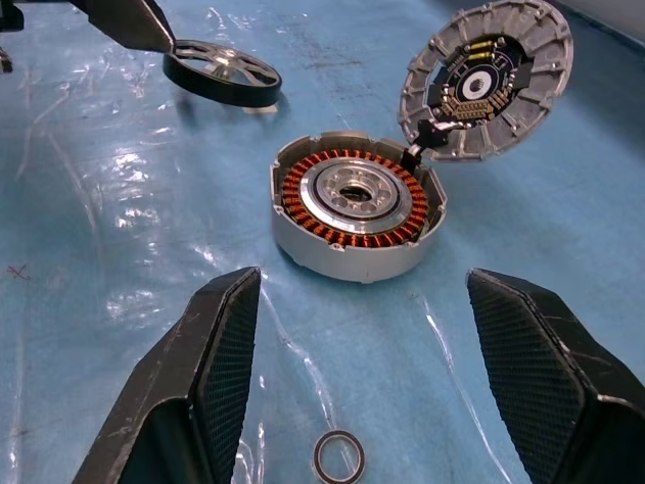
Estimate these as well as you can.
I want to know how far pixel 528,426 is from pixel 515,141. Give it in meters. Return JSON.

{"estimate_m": 0.153}

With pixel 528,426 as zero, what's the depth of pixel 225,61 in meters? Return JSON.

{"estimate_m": 0.209}

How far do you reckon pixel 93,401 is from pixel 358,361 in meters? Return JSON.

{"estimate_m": 0.108}

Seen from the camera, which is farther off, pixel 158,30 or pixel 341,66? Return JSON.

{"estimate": "pixel 341,66"}

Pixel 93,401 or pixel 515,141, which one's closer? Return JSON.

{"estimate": "pixel 93,401"}

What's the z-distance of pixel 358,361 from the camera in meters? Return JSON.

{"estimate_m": 0.178}

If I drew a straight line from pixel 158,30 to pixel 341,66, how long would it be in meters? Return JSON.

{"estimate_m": 0.228}

